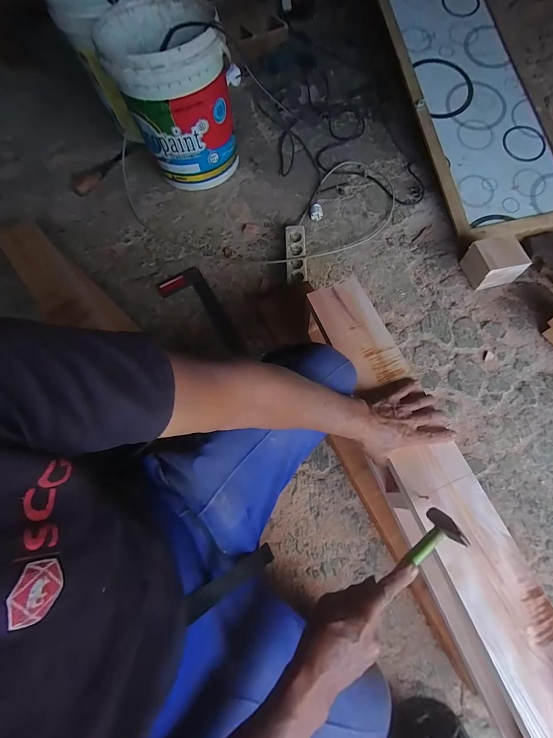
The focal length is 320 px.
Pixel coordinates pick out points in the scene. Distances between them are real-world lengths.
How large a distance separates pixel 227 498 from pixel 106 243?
91.5cm

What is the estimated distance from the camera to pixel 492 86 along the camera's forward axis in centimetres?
95.5

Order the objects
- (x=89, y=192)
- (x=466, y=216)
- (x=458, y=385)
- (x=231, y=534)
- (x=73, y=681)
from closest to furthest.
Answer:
(x=73, y=681) < (x=231, y=534) < (x=458, y=385) < (x=466, y=216) < (x=89, y=192)

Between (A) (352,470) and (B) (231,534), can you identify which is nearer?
(B) (231,534)

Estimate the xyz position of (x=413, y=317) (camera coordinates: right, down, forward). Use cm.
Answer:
(37.1, -14.4, 84.5)

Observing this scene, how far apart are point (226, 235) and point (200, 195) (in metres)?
0.18

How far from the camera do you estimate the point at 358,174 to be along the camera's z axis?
1001mm

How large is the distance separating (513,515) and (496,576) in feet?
0.91

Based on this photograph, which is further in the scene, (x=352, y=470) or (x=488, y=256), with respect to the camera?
(x=488, y=256)

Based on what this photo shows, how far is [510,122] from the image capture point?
929 millimetres

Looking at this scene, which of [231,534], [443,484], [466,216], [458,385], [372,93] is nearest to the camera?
[231,534]

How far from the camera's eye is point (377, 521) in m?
0.64

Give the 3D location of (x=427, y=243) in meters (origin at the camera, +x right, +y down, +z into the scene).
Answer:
(0.462, -0.383, 0.933)

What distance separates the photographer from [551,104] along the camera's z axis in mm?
1060

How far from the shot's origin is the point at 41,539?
194mm

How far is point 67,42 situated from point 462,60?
3.982 feet

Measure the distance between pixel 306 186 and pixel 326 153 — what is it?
0.17 metres

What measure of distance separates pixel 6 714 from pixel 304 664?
0.30 metres

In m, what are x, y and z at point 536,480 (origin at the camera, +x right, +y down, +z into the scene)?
(0.556, 0.234, 0.687)

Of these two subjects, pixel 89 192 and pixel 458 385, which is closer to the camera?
pixel 458 385

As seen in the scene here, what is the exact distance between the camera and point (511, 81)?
3.120ft

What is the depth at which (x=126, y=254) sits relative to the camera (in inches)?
38.78

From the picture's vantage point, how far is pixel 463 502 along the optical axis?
49.7 centimetres
